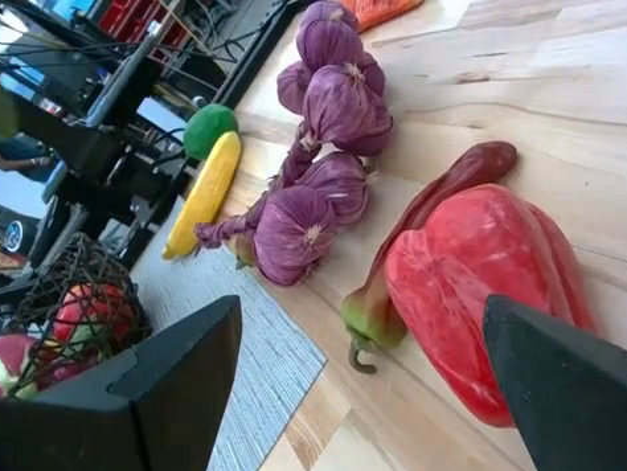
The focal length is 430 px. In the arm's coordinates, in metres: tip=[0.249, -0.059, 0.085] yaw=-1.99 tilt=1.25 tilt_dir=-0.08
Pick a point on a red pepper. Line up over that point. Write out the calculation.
Red pepper: pixel (478, 285)
Where the gripper would land: (461, 370)
Error right in the picture ≈ 0.017 m
Error up in the picture ≈ 0.019 m
Picture right, in the arm's axes = (cos(yaw), sin(yaw)) = (cos(-1.99), sin(-1.99)) = (-0.407, -0.913)
Picture up, in the arm's axes = (-sin(yaw), cos(yaw)) = (0.913, -0.407)
Move = error right * picture right + error up * picture up = 0.017 * (-0.407, -0.913) + 0.019 * (0.913, -0.407) = (0.010, -0.023) m
Goal = tip + move = (0.249, -0.059) + (0.010, -0.023) = (0.259, -0.082) m
Distance to move = sqrt(0.010^2 + (-0.023)^2) = 0.025 m
Already lined up (within 0.02 m)? 0.025 >= 0.02, so no
